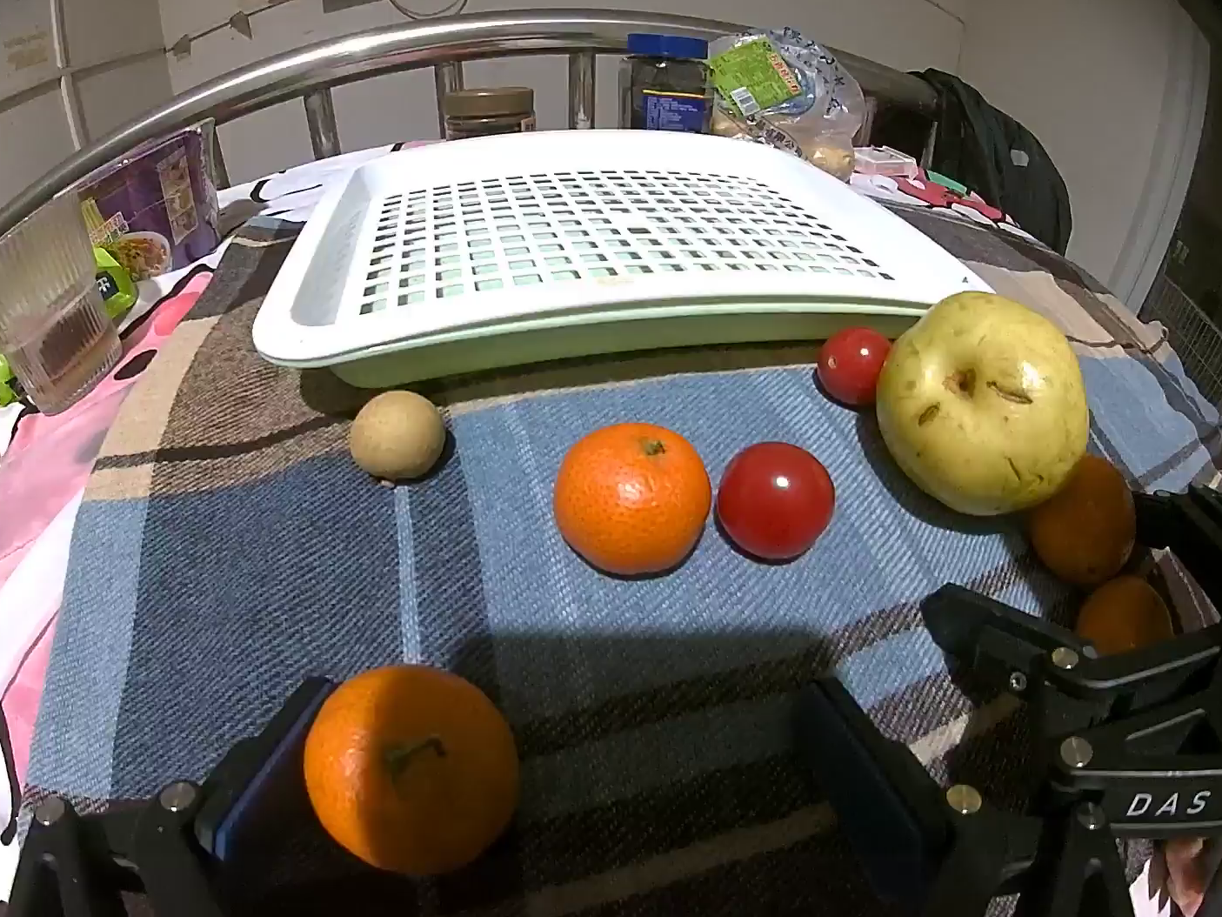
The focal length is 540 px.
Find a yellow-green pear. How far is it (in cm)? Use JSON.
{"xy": [984, 404], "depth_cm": 10.6}
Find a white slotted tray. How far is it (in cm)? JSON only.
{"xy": [579, 234], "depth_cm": 23.1}
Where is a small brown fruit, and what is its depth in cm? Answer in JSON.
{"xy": [398, 434], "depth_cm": 13.6}
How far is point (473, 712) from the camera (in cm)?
8.7
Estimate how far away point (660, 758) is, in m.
0.104
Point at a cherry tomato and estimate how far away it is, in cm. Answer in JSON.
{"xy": [775, 501], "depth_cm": 11.9}
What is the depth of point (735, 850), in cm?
9.1
